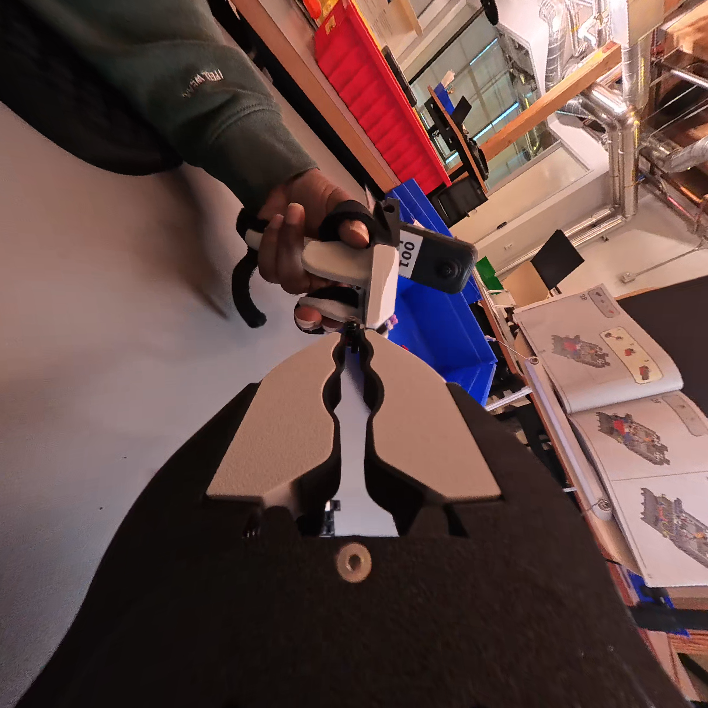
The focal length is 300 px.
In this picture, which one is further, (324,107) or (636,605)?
(324,107)

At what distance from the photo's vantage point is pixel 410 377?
3.87 inches

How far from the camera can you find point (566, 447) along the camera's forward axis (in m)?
0.384

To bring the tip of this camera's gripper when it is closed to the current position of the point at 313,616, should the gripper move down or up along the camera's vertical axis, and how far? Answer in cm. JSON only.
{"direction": "down", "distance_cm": 4.7}

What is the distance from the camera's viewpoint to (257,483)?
0.066 meters

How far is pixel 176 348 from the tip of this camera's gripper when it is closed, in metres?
0.125

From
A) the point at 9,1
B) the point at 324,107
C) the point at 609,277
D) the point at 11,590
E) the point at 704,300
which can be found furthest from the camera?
the point at 609,277

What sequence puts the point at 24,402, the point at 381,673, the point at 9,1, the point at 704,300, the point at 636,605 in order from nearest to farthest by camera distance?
the point at 381,673 → the point at 24,402 → the point at 9,1 → the point at 704,300 → the point at 636,605

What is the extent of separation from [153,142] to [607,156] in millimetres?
5931

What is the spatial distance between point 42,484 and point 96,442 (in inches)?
0.92

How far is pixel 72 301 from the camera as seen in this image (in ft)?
0.523

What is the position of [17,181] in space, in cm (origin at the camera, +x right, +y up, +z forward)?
(-18.4, 9.4, 16.2)

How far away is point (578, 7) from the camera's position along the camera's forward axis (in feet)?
11.731

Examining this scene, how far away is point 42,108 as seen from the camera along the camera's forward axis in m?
0.177

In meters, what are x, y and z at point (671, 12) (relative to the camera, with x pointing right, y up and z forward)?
(3.181, 3.417, 2.974)

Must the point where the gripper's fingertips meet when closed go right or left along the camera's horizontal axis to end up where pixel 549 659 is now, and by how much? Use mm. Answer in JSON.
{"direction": "right", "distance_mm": 27}

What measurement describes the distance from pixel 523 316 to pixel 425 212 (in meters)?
0.428

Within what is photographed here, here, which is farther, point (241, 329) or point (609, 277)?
point (609, 277)

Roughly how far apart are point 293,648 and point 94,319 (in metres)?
0.192

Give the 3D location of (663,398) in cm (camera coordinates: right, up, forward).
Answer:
(38.0, -5.4, 36.4)

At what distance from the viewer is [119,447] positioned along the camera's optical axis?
14.9 centimetres

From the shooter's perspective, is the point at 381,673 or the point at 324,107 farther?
the point at 324,107

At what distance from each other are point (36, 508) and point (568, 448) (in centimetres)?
48.0

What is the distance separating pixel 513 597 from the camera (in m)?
0.046

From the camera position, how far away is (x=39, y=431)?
130 millimetres

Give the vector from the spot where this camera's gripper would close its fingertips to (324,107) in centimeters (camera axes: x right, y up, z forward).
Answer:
(-5.7, 46.5, 42.7)

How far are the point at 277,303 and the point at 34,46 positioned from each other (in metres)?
0.215
